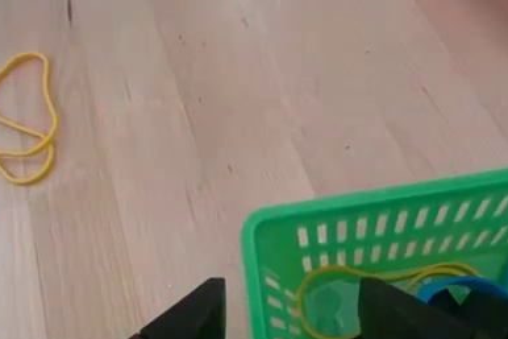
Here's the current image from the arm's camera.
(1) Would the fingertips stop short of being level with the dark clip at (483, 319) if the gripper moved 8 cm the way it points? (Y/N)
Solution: N
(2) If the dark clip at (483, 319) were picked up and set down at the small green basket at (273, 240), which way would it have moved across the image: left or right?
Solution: left
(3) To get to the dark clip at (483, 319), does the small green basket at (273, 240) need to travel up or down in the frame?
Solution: down
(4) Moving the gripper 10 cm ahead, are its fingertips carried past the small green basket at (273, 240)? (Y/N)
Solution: Y
